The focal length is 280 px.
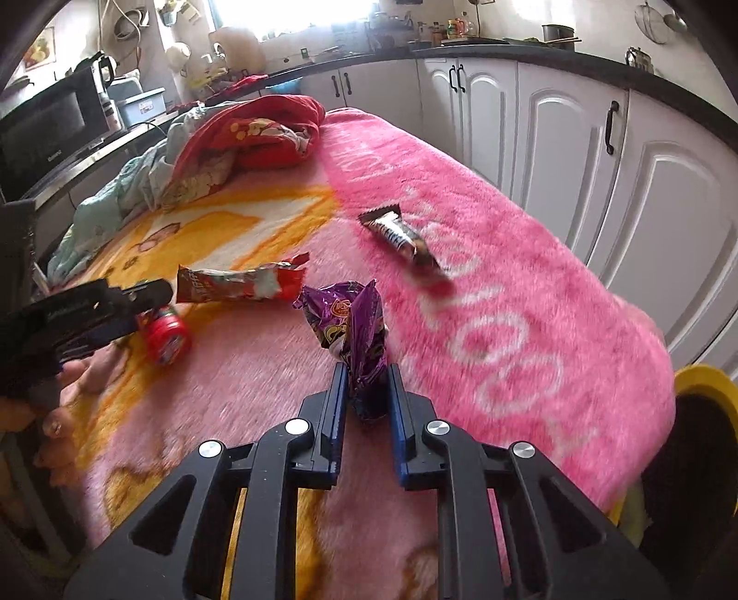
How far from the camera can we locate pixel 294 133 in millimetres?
300

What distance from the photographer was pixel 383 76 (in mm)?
1135

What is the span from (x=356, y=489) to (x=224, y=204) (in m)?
0.332

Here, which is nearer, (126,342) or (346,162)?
(126,342)

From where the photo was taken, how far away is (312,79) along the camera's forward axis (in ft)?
3.561

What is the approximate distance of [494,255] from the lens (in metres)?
0.173

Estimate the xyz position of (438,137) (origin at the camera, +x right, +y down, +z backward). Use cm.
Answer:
(38.3, -88.4, -128.8)

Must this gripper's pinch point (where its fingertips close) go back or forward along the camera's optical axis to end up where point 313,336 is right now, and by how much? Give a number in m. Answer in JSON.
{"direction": "forward", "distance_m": 0.024}

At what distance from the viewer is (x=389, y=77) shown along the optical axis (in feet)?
3.761

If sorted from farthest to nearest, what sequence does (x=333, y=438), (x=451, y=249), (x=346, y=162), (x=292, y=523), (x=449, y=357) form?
(x=346, y=162) > (x=451, y=249) > (x=449, y=357) > (x=333, y=438) > (x=292, y=523)

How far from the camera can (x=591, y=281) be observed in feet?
0.471

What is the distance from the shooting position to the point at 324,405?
0.298 feet

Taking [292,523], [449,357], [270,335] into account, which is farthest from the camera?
[270,335]

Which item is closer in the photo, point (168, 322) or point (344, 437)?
point (344, 437)

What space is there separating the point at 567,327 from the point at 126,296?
26.4 cm

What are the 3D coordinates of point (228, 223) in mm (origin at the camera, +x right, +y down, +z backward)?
(-146, -85, -266)

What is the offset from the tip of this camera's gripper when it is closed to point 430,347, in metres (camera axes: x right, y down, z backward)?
(0.030, -0.015, -0.008)

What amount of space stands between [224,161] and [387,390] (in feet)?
1.335

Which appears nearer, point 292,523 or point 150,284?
point 292,523

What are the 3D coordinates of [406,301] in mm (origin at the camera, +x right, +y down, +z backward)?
(22, -1, -159)

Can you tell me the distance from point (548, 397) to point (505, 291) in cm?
6.8

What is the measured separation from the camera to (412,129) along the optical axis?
138.6cm

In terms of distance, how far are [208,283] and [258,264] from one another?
0.046 m

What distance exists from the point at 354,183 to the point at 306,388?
0.705 ft

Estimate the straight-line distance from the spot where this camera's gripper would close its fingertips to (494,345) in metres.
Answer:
0.065

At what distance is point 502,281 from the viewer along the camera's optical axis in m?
0.158

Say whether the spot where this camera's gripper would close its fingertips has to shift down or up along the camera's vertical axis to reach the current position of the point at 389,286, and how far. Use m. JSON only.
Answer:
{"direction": "up", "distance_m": 0.046}
